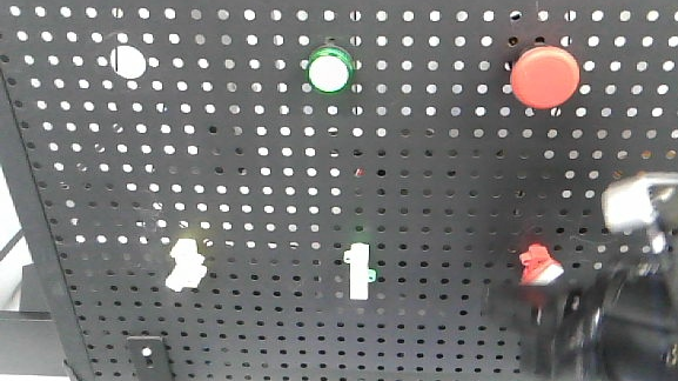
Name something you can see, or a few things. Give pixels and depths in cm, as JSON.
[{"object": "green illuminated push button", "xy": [330, 69], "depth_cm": 34.6}]
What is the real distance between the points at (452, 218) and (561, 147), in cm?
8.8
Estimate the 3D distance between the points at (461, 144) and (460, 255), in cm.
9.3
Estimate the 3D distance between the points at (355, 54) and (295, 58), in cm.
3.7
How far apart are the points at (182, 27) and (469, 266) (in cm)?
25.9
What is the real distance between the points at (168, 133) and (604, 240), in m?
0.31
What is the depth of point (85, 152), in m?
0.40
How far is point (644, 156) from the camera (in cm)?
38.5
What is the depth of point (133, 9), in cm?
34.9
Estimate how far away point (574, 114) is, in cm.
36.9
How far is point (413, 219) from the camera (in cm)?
40.8
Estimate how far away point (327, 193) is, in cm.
40.1
